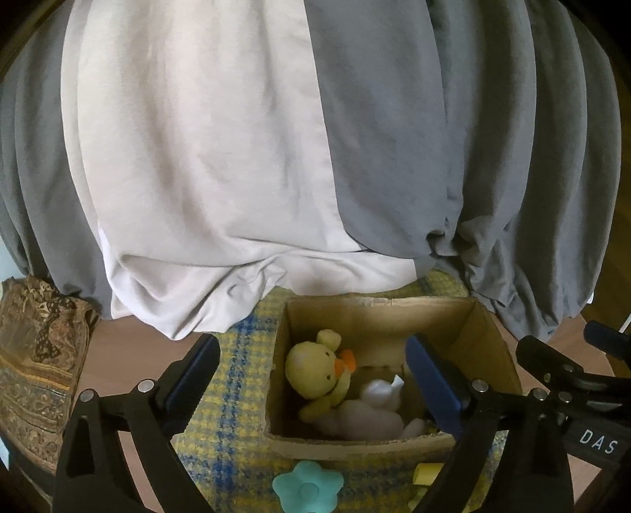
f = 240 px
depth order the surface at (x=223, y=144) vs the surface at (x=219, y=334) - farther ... the surface at (x=219, y=334)
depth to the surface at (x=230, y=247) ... 39.3 centimeters
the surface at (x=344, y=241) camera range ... 46.4 centimeters
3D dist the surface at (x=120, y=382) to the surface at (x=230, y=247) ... 33.4 centimeters
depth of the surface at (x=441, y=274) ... 50.4 centimeters
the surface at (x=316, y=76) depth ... 27.9 centimeters
